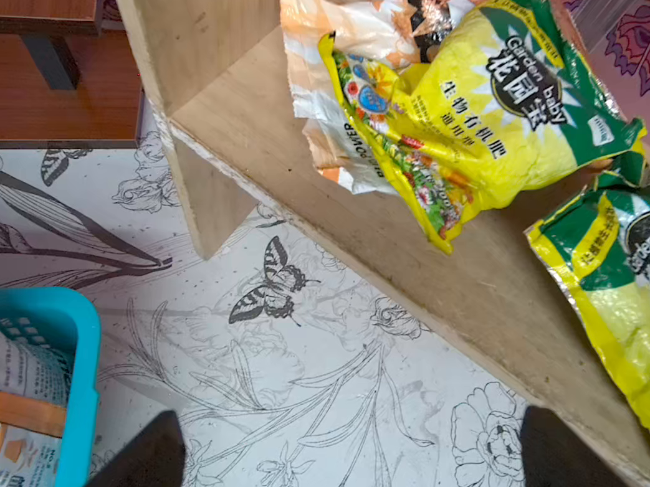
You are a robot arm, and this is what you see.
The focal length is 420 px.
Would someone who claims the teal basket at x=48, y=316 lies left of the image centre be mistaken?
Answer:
No
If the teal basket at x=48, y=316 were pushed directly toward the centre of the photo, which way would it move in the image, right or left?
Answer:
Right
